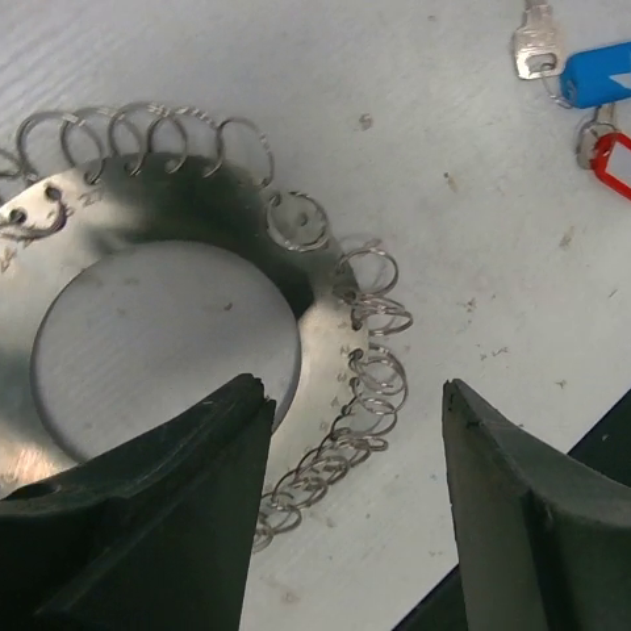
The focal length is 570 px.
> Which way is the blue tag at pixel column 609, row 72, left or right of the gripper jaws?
Right.
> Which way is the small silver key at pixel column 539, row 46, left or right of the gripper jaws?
Right.
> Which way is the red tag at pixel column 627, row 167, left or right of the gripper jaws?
Right.
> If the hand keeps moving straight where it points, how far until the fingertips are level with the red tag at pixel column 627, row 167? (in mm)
136 millimeters.
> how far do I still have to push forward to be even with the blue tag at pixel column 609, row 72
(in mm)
148 millimeters.
